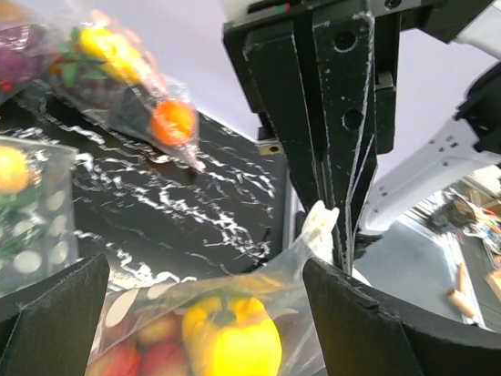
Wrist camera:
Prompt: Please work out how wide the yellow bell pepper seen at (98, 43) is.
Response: Roughly 2.2 in.

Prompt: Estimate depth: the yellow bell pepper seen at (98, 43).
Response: It's 20.0 in away.

